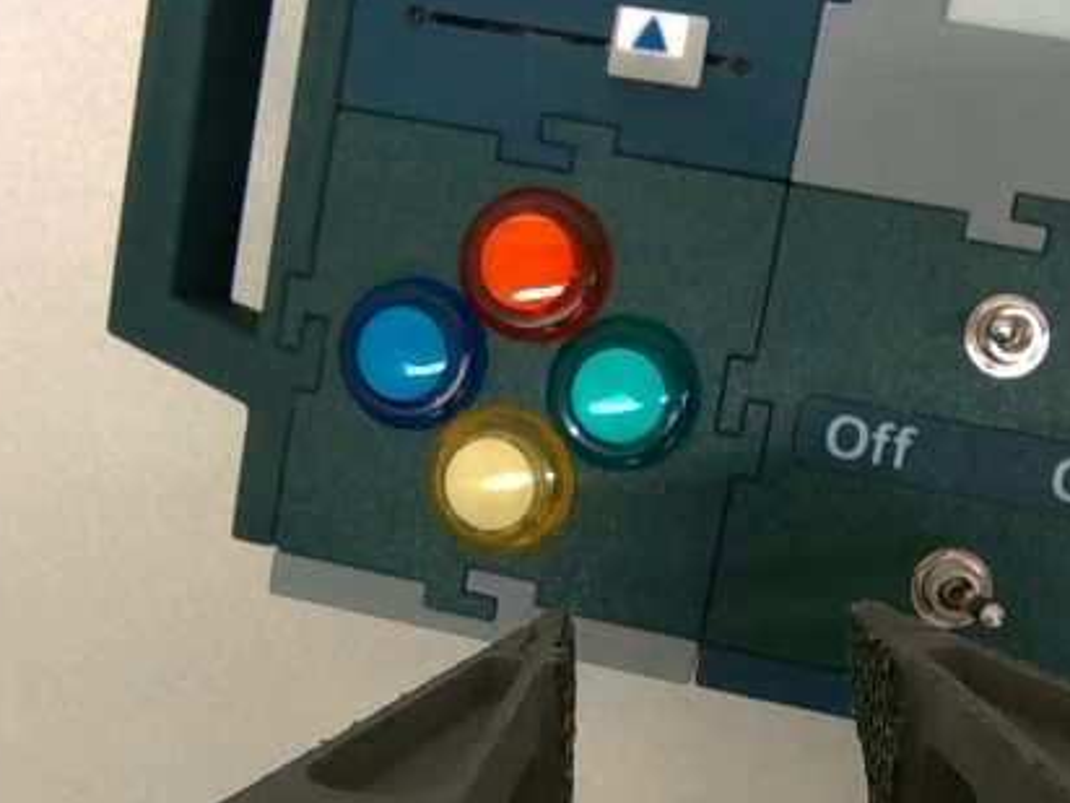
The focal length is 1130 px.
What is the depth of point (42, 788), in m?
0.38
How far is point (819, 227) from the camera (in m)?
0.24
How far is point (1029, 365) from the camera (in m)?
0.24
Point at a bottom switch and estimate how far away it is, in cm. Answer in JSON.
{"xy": [959, 588], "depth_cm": 24.0}
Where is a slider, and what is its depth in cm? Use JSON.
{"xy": [655, 42], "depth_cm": 24.0}
